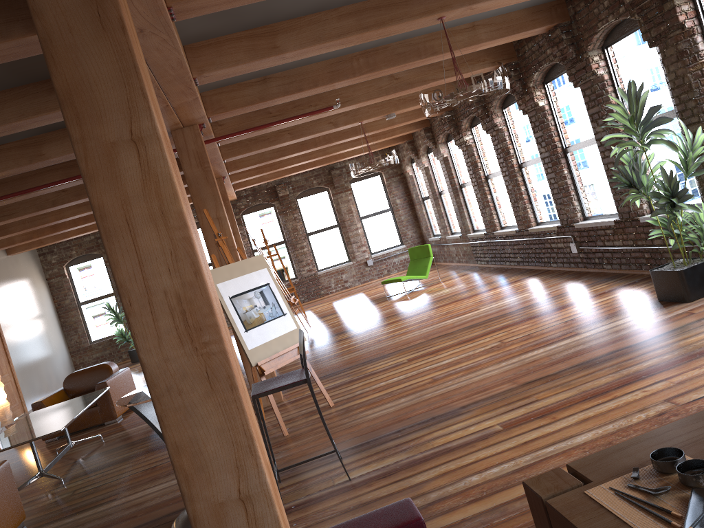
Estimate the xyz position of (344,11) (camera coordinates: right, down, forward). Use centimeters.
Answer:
(-7, -192, 522)

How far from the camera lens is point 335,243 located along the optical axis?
16087mm

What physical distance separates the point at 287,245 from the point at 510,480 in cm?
1289

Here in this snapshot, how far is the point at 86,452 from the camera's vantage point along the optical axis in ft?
22.7

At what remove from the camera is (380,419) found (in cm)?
495

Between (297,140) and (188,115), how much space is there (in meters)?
3.76

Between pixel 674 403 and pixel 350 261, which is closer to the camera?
pixel 674 403

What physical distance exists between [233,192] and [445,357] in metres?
8.52

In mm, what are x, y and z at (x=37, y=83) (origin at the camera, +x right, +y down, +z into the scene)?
(-2488, -1205, 4818)

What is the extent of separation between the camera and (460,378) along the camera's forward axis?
538 centimetres

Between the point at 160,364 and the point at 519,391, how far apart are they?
326 centimetres

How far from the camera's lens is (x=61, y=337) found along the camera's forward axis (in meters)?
14.6

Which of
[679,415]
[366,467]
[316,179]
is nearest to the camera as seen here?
[679,415]

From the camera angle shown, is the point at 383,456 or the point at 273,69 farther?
the point at 273,69

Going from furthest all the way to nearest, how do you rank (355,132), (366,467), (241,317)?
(355,132) → (241,317) → (366,467)

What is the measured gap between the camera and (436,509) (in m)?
3.23

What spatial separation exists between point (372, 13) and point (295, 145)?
5875mm

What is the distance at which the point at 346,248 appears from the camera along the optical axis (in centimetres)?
1612

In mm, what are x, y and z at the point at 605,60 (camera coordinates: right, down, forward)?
(2931, -2025, 7046)

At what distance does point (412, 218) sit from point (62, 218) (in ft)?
28.9

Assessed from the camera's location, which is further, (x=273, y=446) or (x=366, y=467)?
(x=273, y=446)

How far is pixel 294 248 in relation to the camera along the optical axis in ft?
51.7

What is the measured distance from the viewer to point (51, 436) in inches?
318
